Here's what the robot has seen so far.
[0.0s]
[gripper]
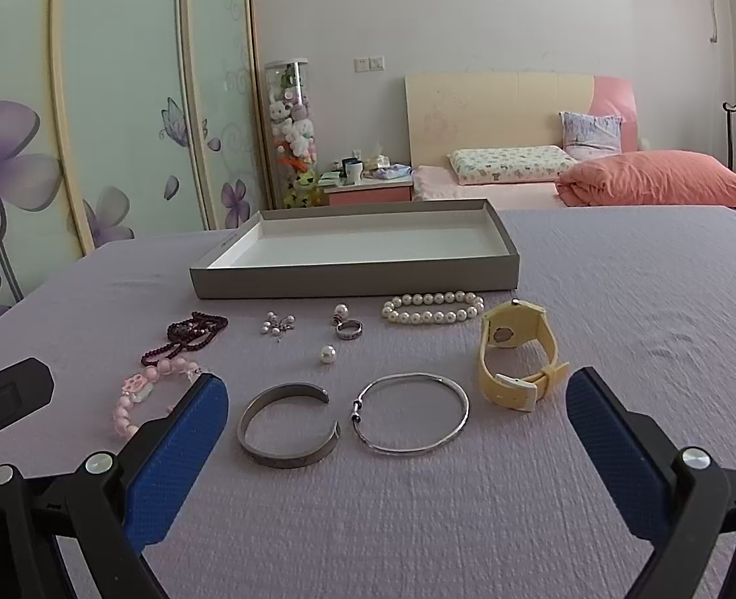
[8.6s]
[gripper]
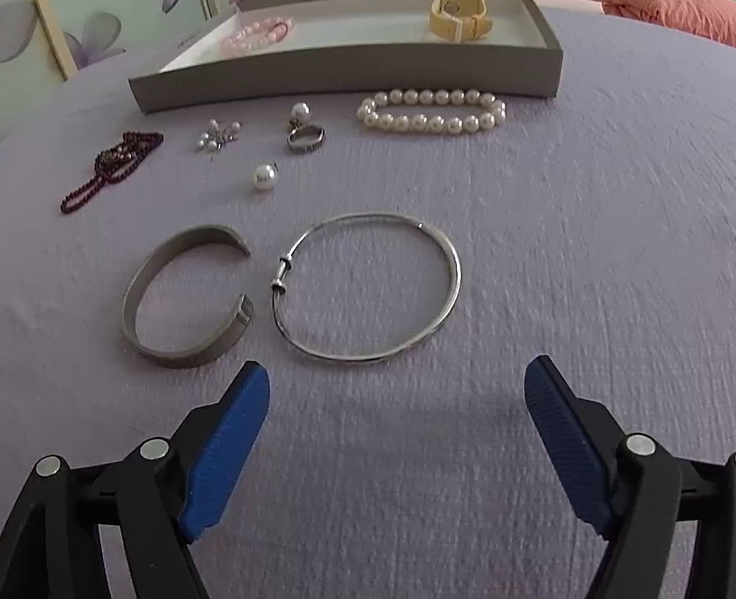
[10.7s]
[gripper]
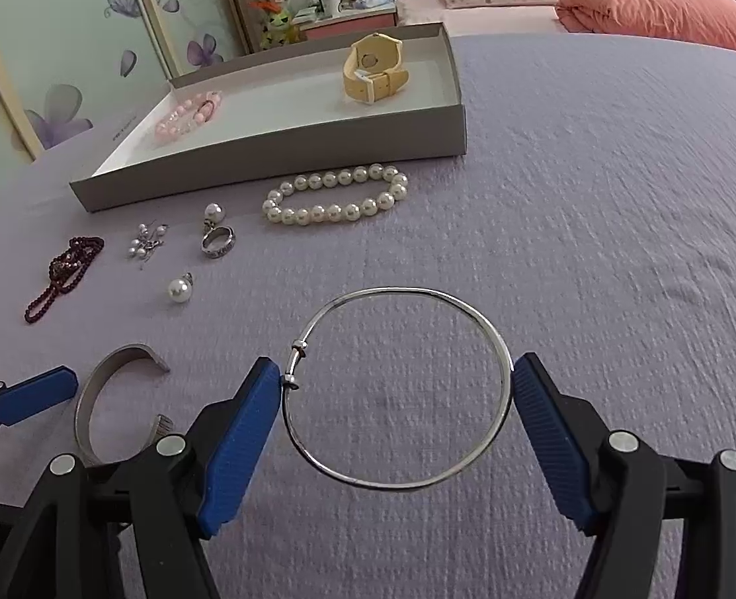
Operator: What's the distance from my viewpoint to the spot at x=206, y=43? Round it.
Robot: approx. 152 centimeters
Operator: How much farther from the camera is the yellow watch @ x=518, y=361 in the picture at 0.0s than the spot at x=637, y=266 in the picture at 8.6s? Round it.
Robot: 13 centimeters
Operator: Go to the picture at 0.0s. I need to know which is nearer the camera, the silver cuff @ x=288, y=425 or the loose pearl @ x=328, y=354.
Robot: the silver cuff
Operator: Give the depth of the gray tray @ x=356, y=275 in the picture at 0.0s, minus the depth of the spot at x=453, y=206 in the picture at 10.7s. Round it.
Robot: 16 centimeters
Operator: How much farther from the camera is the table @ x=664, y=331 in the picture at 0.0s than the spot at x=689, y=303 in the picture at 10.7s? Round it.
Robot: 12 centimeters
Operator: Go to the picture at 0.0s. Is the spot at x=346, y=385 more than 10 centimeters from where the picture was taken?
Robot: yes
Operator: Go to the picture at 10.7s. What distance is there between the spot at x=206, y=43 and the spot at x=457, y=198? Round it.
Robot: approx. 191 centimeters
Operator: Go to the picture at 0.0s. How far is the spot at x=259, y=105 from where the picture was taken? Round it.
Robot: approx. 221 centimeters
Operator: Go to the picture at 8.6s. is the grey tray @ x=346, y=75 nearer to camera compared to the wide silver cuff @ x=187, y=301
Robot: no
